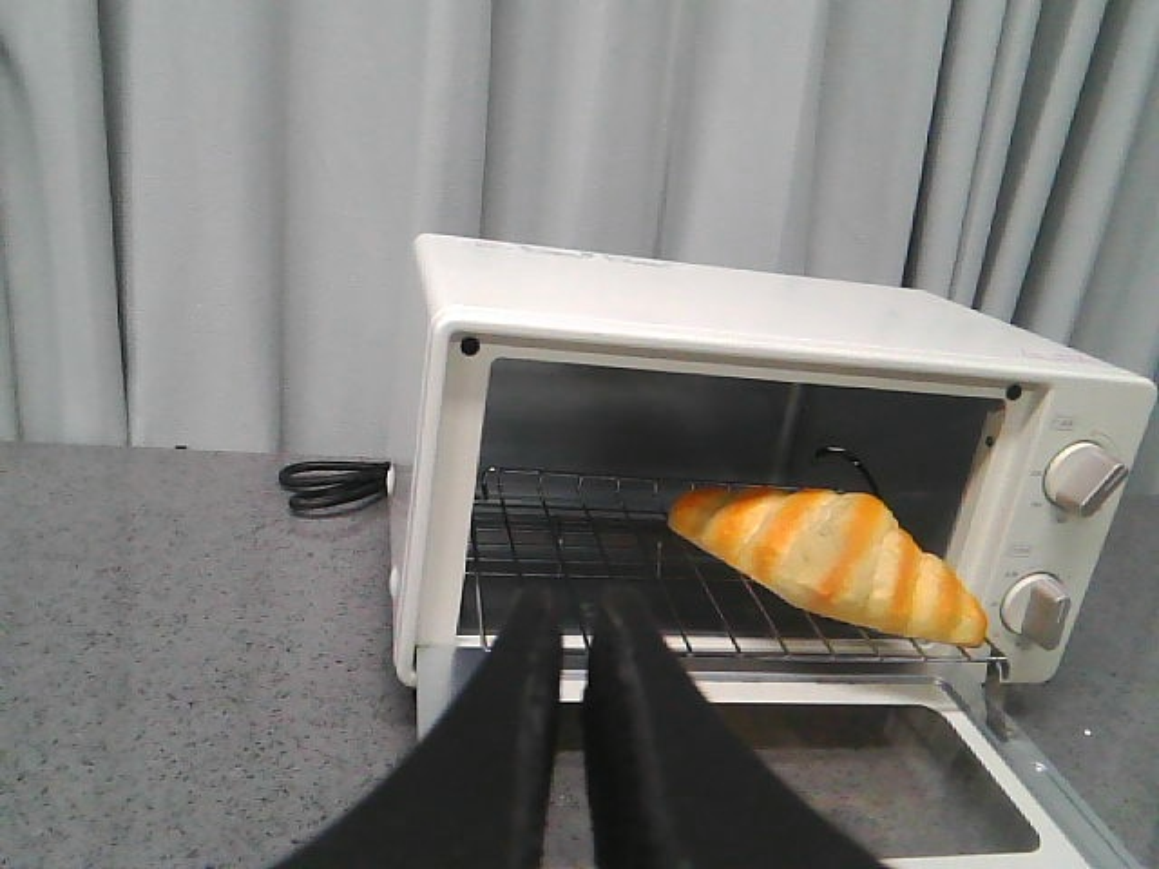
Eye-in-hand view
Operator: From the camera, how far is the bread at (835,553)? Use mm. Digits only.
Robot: 416
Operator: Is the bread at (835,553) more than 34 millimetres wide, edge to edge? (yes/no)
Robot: yes
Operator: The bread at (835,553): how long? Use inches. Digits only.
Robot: 5.7
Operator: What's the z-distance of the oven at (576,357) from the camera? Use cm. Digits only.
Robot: 37.6
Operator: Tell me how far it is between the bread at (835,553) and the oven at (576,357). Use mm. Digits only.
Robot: 155
